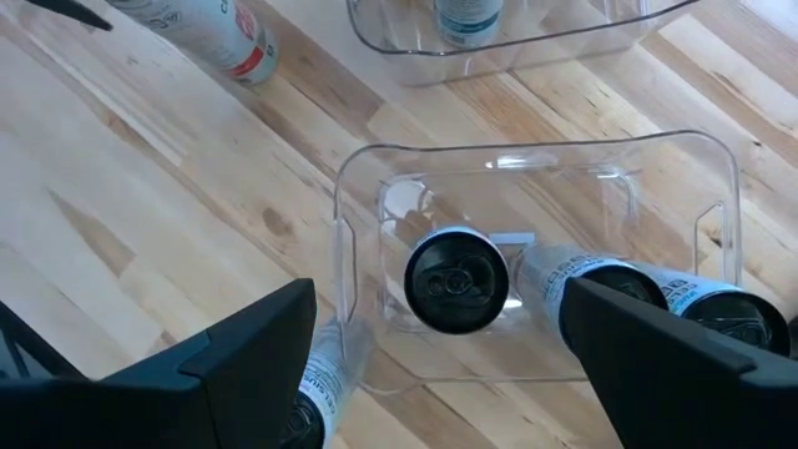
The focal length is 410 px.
I need to point straight at the can @ column 212, row 26. How much left/right, how much up/down? (in inches) Return JSON. Use signs: + is right and up.
Answer:
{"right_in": -5.7, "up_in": 3.4}
Going 13 inches along the direction the fingers point: short of the can @ column 212, row 26 still? Return JSON.
Answer:
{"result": false}
